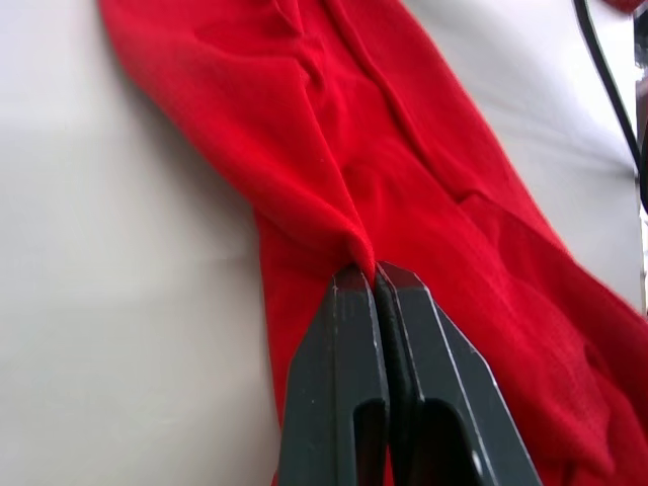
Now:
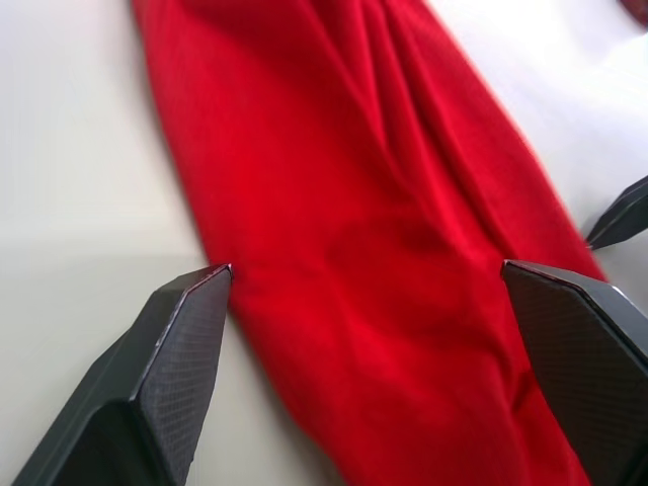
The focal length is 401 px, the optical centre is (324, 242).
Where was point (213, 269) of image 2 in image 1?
on the gripper
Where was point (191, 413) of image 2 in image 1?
on the gripper
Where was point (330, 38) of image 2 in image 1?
out of view
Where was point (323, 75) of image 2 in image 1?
out of view
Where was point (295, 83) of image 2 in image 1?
out of view
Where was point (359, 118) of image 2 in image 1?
out of view
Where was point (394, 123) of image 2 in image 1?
out of view
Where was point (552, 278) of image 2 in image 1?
on the gripper
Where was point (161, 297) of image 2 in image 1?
on the gripper
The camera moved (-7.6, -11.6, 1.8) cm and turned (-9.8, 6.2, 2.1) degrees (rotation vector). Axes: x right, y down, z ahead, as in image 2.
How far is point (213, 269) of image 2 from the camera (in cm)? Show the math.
Match in image 1: it moves with the camera, so can't triangulate
Estimated depth ≈ 8.7 cm
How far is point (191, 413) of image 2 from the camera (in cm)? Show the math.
Match in image 1: it moves with the camera, so can't triangulate
Estimated depth ≈ 7.1 cm
